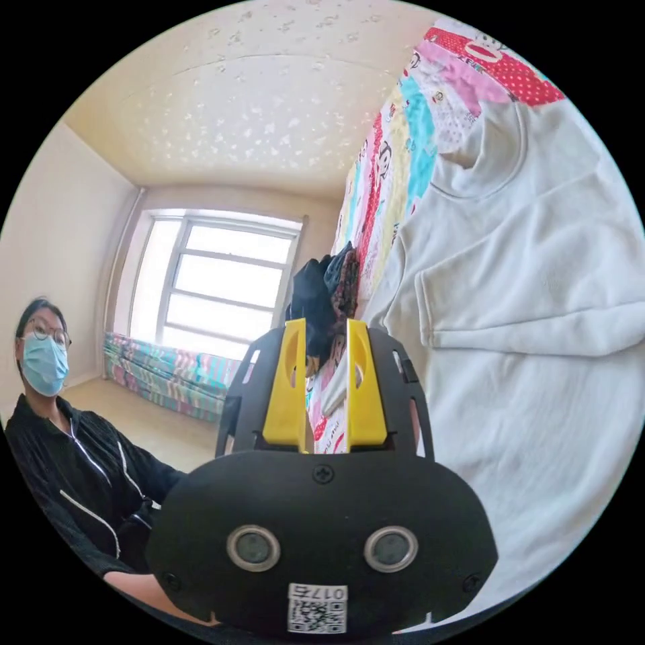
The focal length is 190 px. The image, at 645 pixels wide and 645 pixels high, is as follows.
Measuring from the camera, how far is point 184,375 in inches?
56.46

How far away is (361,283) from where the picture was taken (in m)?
0.558

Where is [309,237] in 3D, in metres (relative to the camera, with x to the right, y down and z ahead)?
(-0.128, -0.843, 1.588)

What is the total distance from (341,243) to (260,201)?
3.722ft

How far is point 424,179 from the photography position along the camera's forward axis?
272 millimetres

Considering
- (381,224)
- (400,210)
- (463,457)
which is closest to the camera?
(463,457)

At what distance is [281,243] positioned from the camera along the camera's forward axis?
5.917 ft

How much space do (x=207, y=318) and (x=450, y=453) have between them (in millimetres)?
2077

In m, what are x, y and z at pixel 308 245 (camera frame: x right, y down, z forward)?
(-0.134, -0.765, 1.598)

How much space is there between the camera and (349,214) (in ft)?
3.099

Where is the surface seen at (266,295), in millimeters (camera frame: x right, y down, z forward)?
(-567, -340, 1796)

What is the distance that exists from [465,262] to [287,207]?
179.7 centimetres

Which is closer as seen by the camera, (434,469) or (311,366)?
(434,469)

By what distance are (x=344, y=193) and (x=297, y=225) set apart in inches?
20.62

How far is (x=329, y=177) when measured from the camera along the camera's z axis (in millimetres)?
1218

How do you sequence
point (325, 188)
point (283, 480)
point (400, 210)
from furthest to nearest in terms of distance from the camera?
point (325, 188) > point (400, 210) > point (283, 480)

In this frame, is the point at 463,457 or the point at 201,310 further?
the point at 201,310

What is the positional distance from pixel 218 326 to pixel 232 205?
1.208m

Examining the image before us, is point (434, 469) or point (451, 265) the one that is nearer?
point (434, 469)

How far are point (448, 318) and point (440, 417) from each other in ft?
0.395

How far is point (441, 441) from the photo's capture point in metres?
0.166

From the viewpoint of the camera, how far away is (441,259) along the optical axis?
0.688ft

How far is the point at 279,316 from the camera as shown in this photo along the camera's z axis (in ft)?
5.734
